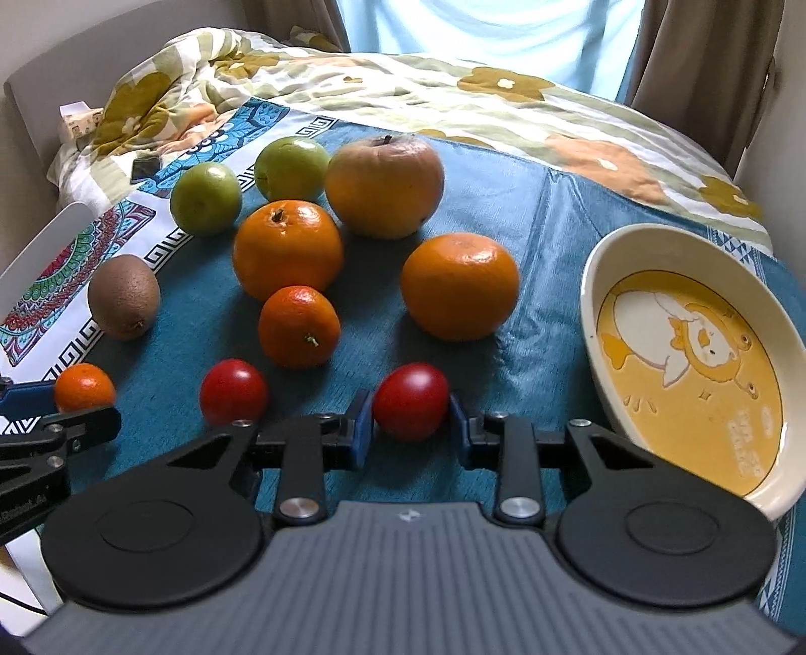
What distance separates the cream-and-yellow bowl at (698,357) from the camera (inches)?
7.2 in
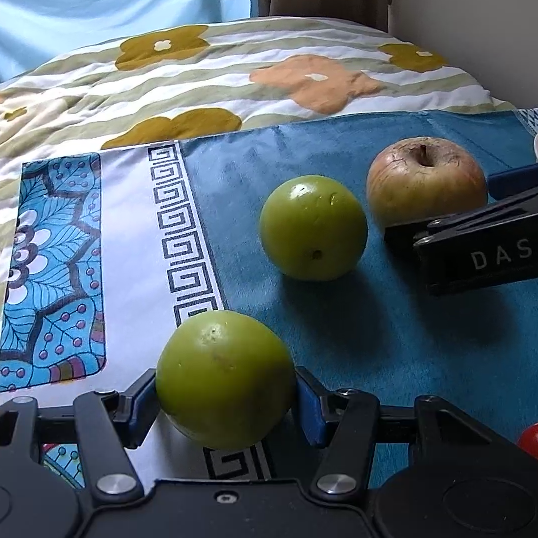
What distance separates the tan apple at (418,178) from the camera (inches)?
6.6 in
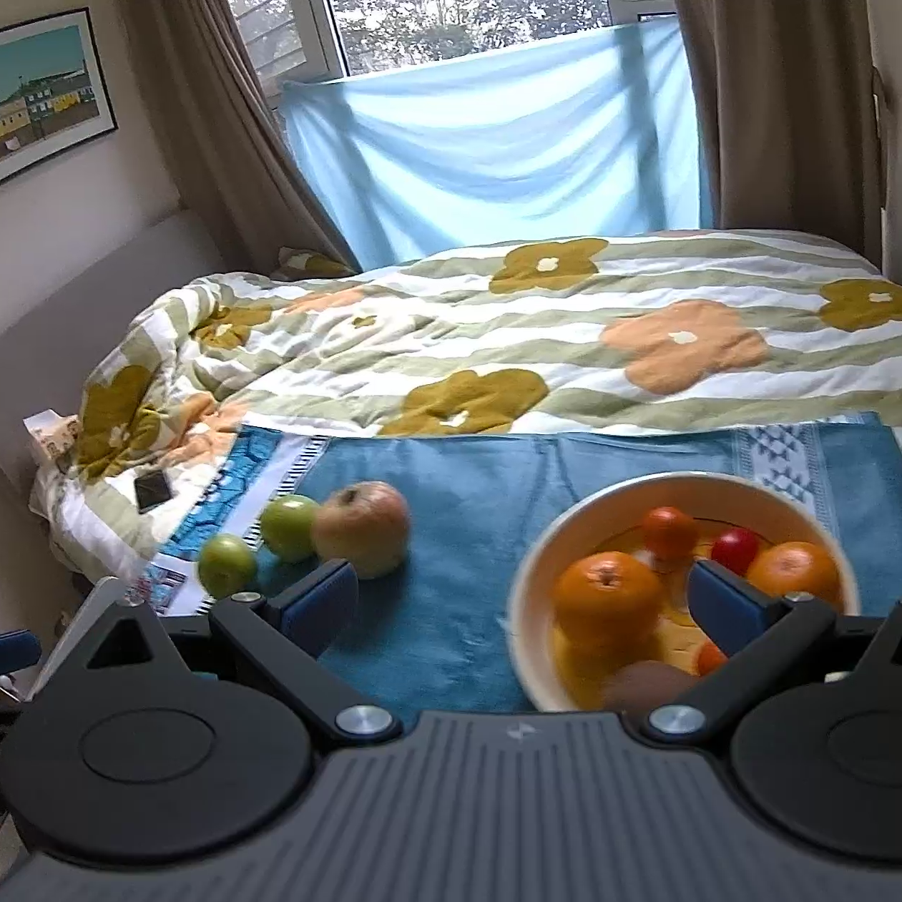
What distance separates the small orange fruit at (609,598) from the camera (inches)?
10.7 in
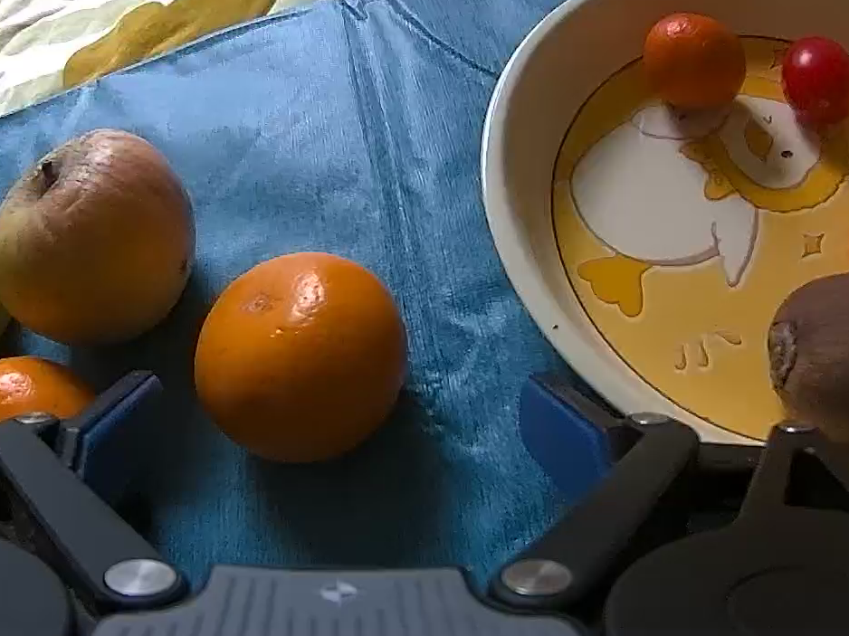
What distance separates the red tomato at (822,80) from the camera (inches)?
7.2 in
